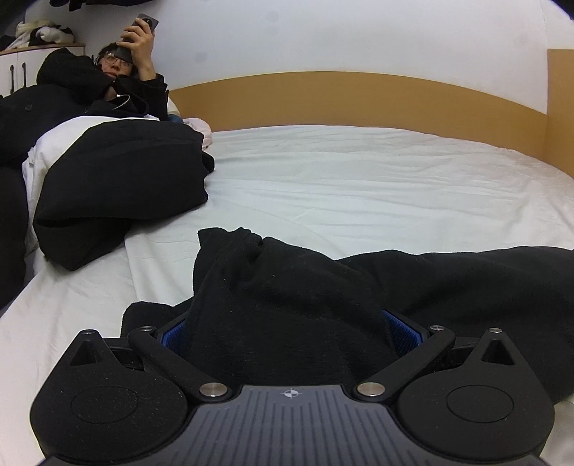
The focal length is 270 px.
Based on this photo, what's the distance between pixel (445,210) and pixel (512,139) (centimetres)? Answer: 82.8 centimetres
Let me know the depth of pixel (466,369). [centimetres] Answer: 6.0 centimetres
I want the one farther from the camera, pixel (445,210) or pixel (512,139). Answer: Pixel (512,139)
